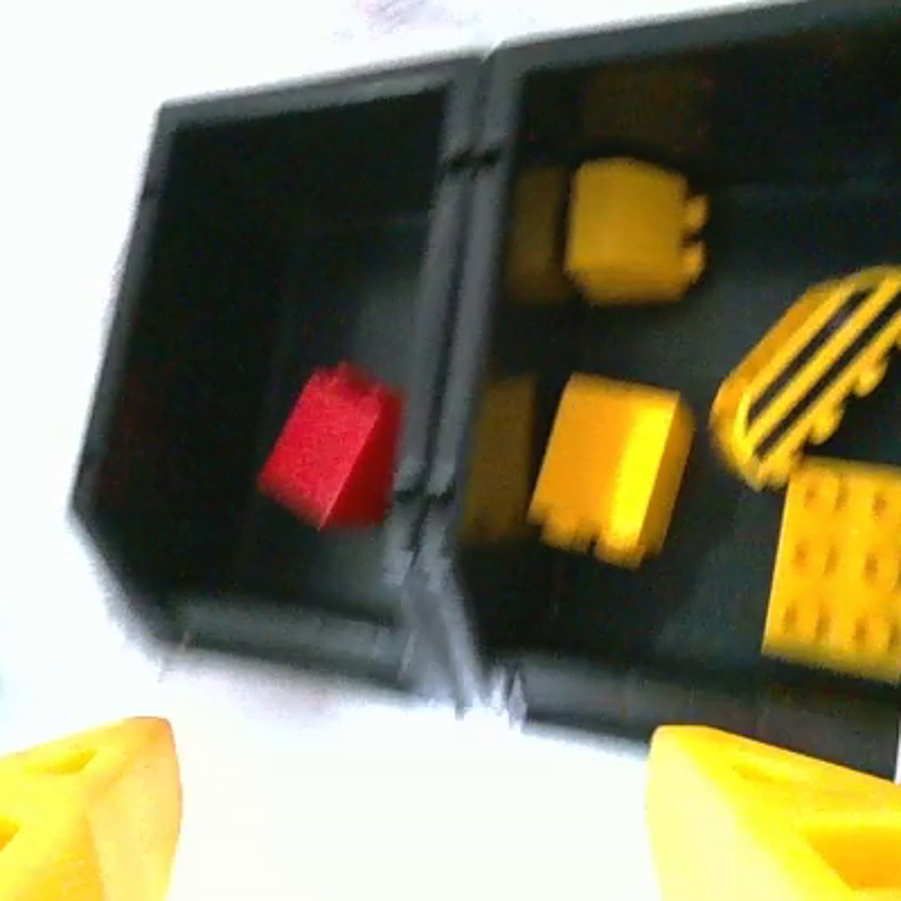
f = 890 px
(1) If you push the yellow brick at column 638, row 215 sideways from its left side, as seen from the camera, does it move away from the gripper or toward the gripper? Return JSON.
Solution: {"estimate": "away from the gripper"}
(2) Counting sideways only, which of the yellow brick at column 638, row 215 or the red lego at column 332, row 458 sits farther from the left side of the frame? Return JSON.
Solution: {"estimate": "the yellow brick"}
(3) Cutting away the image from the top down, is the yellow brick at column 638, row 215 gone before the red lego at column 332, row 458? Return JSON.
Solution: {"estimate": "yes"}
(4) To tow the yellow lego at column 848, row 552 further from the centre of the photo, which side of it should the rope be tied to, right or left? Return JSON.
Solution: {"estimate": "right"}
(5) If the red lego at column 332, row 458 and the yellow lego at column 848, row 552 swapped places, which one would move leftward in the picture, the red lego at column 332, row 458 or the yellow lego at column 848, row 552? Return JSON.
Solution: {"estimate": "the yellow lego"}
